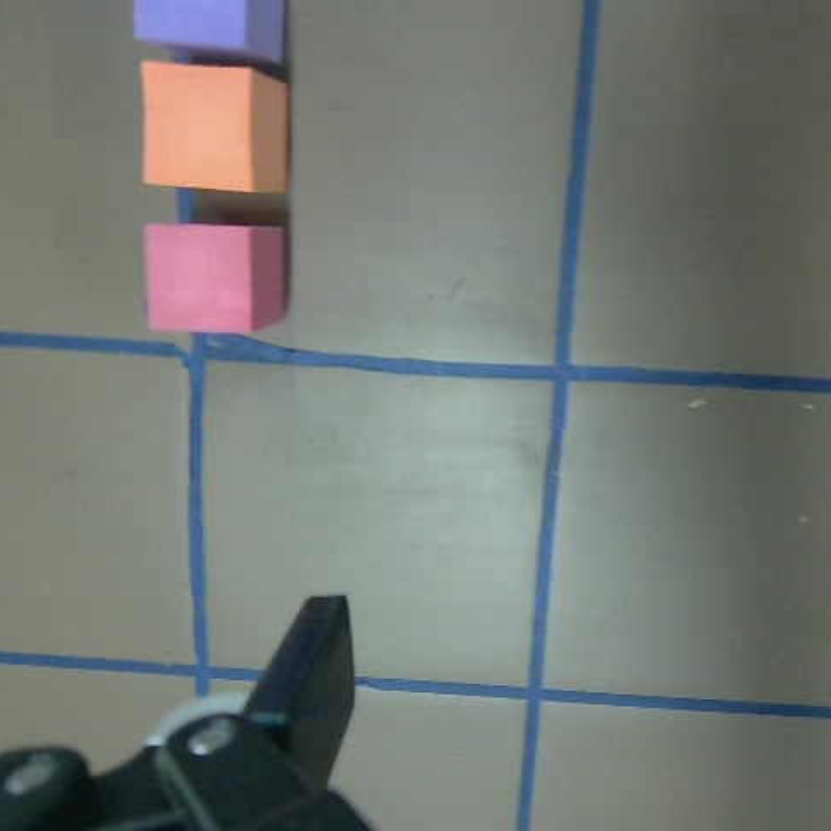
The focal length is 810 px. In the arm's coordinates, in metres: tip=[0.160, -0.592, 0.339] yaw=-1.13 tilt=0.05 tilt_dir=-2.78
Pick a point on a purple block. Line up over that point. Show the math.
Purple block: pixel (238, 30)
Going straight down, the gripper lands at: (568, 334)
Offset right in the image ≈ -0.162 m
Offset up in the image ≈ 0.161 m
Image right, in the arm's axes = (cos(yaw), sin(yaw)) = (cos(-1.13), sin(-1.13)) = (0.427, -0.904)
Image up, in the arm's axes = (-sin(yaw), cos(yaw)) = (0.904, 0.427)
Move = offset right * image right + offset up * image up = -0.162 * (0.427, -0.904) + 0.161 * (0.904, 0.427) = (0.076, 0.215) m
New position = tip + move = (0.160, -0.592) + (0.076, 0.215) = (0.236, -0.377) m
Distance to move = sqrt(0.076^2 + 0.215^2) = 0.228 m
Lined up before moving (within 0.02 m)? 0.228 >= 0.02, so no
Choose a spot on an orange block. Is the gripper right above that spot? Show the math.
Orange block: pixel (215, 120)
Going straight down, the gripper lands at: (568, 334)
Offset right in the image ≈ -0.179 m
Offset up in the image ≈ 0.121 m
Image right, in the arm's axes = (cos(yaw), sin(yaw)) = (cos(-1.13), sin(-1.13)) = (0.427, -0.904)
Image up, in the arm's axes = (-sin(yaw), cos(yaw)) = (0.904, 0.427)
Move = offset right * image right + offset up * image up = -0.179 * (0.427, -0.904) + 0.121 * (0.904, 0.427) = (0.033, 0.213) m
New position = tip + move = (0.160, -0.592) + (0.033, 0.213) = (0.193, -0.379) m
Distance to move = sqrt(0.033^2 + 0.213^2) = 0.216 m
Lined up (within 0.02 m)? 0.216 >= 0.02, so no
